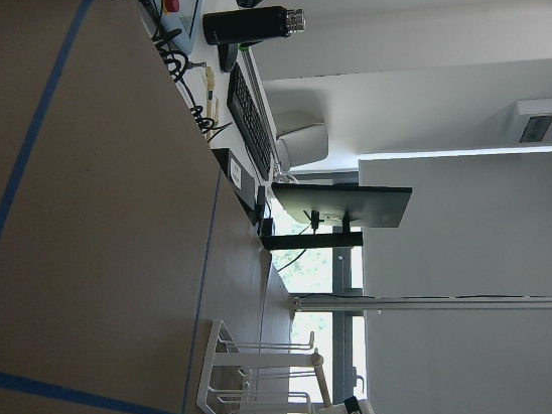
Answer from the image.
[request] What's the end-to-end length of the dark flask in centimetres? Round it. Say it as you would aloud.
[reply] Twenty-two centimetres.
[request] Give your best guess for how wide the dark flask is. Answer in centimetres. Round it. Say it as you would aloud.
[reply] Seven centimetres.
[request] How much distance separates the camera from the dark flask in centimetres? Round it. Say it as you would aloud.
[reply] One hundred four centimetres.
